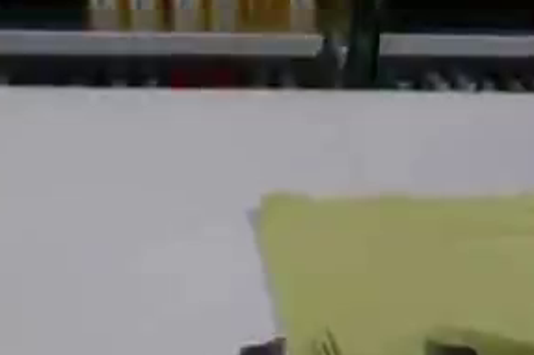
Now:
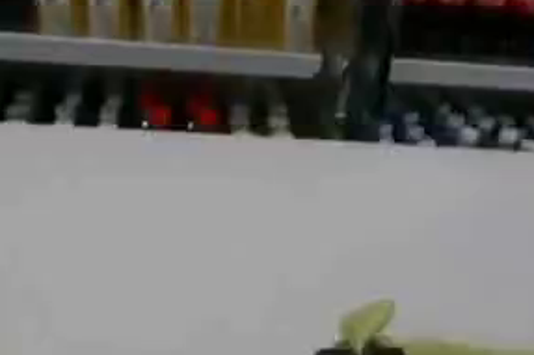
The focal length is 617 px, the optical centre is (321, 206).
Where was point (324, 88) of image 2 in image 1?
[326, 64]
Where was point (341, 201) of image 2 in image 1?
[330, 127]
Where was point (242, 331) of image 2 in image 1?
[267, 191]
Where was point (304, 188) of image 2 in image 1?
[305, 120]
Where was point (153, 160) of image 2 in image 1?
[201, 107]
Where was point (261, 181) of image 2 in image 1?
[275, 117]
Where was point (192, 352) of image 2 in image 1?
[238, 200]
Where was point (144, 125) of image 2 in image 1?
hidden
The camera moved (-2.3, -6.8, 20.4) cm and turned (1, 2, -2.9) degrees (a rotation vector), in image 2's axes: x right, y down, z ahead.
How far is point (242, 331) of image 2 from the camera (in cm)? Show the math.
Match in image 1: (267, 191)
Lens distortion: small
Corrected for the turn = (267, 191) rotated by (-1, -2, 2.9) degrees = (246, 198)
Disparity in y = 198 - 331 = -133 px
Pixels from centre = 198 - 206 = -8 px
Depth = (focal length * move down - pixels from centre * move ahead) / disparity = (617 * (-6.8) - (-8) * 20.4) / (-133) = (-4195.6 - (-163.2)) / (-133) = -4032.4 / (-133) = 30.3 cm
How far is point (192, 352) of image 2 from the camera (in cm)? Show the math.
Match in image 1: (238, 200)
Lens distortion: small
Corrected for the turn = (238, 200) rotated by (-1, -2, 2.9) degrees = (216, 206)
Disparity in y = 206 - 352 = -146 px
Pixels from centre = 206 - 206 = 0 px
Depth = (focal length * move down - pixels from centre * move ahead) / disparity = (617 * (-6.8) - 0 * 20.4) / (-146) = (-4195.6 - 0) / (-146) = -4195.6 / (-146) = 28.7 cm
